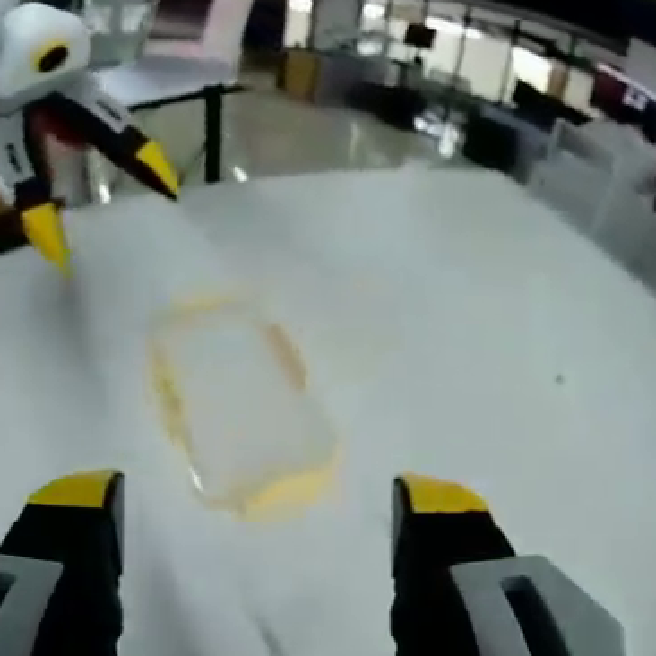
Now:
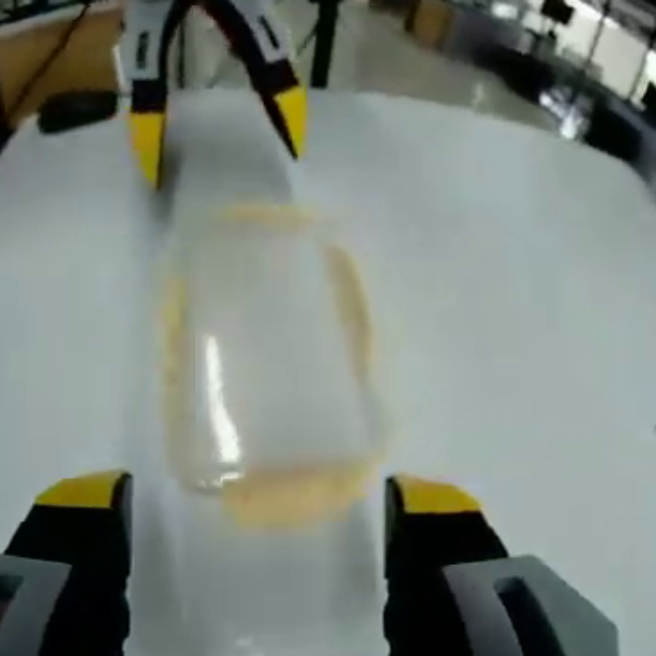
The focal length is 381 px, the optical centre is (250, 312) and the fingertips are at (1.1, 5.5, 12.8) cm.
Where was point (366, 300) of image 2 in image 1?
[298, 352]
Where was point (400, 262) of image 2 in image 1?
[315, 319]
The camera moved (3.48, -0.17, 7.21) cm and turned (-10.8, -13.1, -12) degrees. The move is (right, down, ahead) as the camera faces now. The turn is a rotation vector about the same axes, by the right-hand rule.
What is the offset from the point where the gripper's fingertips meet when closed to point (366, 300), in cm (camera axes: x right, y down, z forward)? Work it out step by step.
Match in image 1: (298, 352)
Lens distortion: too large to triangulate
Depth ≈ 22.6 cm
Right of the camera ≈ 7.1 cm
Down from the camera ≈ -0.8 cm
From the fingertips = (right, down, depth) - fingertips = (7.1, -0.8, 22.6) - (1.1, 5.5, 12.8) = (6.0, -6.3, 9.8) cm
Is that point where the fingertips would close? no
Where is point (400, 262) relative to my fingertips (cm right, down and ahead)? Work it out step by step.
Match in image 1: (315, 319)
Lens distortion: too large to triangulate
Depth ≈ 24.7 cm
Right of the camera ≈ 10.4 cm
Down from the camera ≈ -3.5 cm
From the fingertips = (right, down, depth) - fingertips = (10.4, -3.5, 24.7) - (1.1, 5.5, 12.8) = (9.3, -9.0, 11.9) cm
Is that point where the fingertips would close? no
